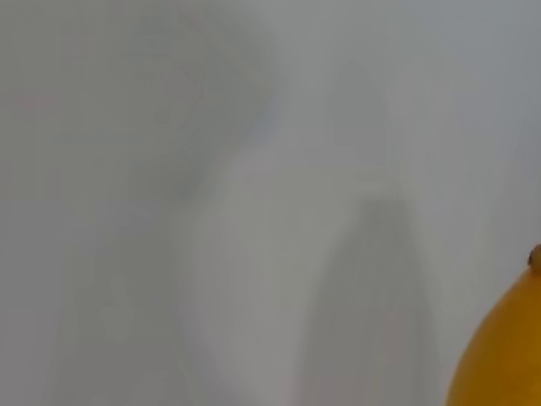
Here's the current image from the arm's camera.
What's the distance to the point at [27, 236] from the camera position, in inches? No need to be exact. 9 in.
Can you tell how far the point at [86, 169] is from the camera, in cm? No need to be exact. 24 cm.
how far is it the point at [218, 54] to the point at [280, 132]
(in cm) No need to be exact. 2 cm.
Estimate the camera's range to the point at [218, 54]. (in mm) 241 mm.
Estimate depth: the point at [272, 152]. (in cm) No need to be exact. 24 cm.
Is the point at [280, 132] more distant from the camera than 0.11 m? Yes.
